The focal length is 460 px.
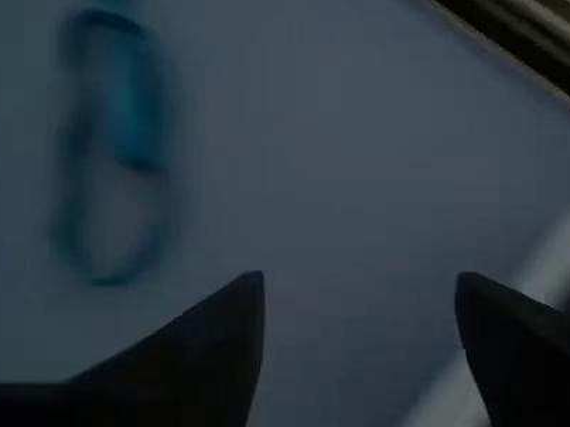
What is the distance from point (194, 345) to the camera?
0.07m

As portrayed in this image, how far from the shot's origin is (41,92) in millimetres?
262

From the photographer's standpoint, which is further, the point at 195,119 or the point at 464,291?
the point at 195,119

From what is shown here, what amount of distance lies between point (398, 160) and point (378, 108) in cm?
3.4

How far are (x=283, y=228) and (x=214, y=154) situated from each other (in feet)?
0.18

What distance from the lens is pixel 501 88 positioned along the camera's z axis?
0.26 m

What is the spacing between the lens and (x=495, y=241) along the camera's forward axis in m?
0.24

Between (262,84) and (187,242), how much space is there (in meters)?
0.10

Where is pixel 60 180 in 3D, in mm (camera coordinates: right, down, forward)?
(-116, -17, 247)

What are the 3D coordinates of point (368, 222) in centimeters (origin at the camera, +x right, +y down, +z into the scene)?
(4.4, 0.5, 24.0)

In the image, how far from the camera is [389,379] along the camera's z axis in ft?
0.71

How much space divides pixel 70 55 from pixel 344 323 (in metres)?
0.21

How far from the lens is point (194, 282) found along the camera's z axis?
231mm

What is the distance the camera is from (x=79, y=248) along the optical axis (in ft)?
0.77

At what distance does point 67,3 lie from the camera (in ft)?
0.92

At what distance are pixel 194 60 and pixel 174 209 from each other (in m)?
0.09

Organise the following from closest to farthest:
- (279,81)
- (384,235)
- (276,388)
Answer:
(276,388)
(384,235)
(279,81)

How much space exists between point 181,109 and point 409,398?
191mm

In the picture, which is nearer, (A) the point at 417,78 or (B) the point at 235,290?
(B) the point at 235,290

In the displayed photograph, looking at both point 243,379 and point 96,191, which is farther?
point 96,191

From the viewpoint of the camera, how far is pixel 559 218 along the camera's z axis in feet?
0.79

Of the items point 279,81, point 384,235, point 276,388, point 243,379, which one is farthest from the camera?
point 279,81

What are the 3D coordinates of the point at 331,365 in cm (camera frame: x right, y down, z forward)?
(2.3, 7.2, 21.9)
